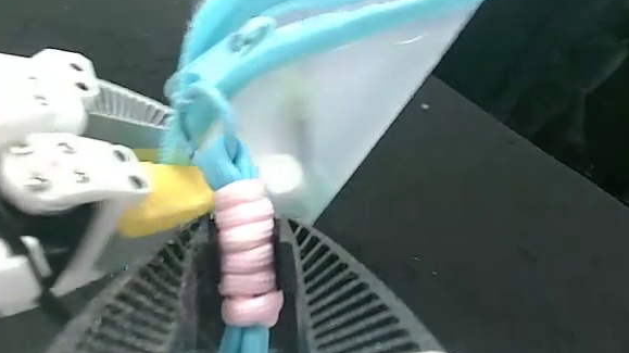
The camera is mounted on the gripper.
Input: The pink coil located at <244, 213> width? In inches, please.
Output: About 0.5 inches across.
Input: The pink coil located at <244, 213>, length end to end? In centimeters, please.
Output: I'd say 3.6 centimeters.
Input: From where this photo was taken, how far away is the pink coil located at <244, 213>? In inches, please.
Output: The camera is 4.9 inches from the pink coil located at <244, 213>.
